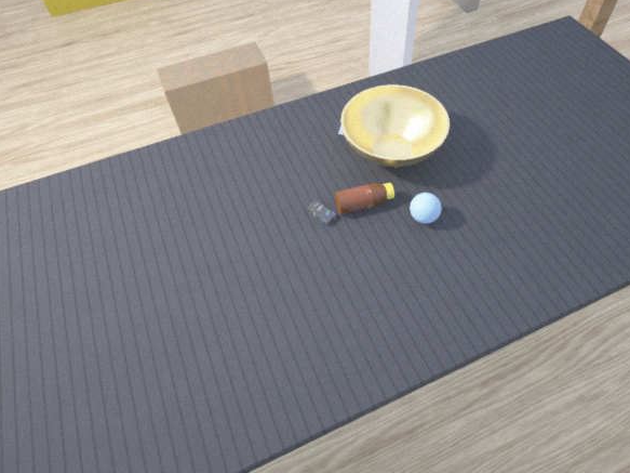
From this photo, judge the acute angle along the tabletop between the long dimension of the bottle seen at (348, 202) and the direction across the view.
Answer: 14 degrees
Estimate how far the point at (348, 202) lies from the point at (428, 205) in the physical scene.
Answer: 146mm
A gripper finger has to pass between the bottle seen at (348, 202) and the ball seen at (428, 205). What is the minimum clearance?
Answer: 37mm
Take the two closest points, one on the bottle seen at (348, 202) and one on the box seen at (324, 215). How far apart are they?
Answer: 7mm
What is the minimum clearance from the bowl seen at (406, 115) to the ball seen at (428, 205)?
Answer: 61mm
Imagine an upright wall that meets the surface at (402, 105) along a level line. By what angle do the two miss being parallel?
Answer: 36 degrees
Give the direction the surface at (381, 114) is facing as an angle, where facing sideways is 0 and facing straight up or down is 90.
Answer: 43 degrees
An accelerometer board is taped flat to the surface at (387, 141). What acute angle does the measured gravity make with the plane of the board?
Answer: 90 degrees
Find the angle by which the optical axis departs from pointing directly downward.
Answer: 34 degrees
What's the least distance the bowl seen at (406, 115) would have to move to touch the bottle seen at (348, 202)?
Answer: 31mm
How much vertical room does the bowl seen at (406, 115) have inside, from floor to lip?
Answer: 79mm
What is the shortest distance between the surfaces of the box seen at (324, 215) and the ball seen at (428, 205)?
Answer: 137mm
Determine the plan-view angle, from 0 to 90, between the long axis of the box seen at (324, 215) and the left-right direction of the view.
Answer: 43 degrees
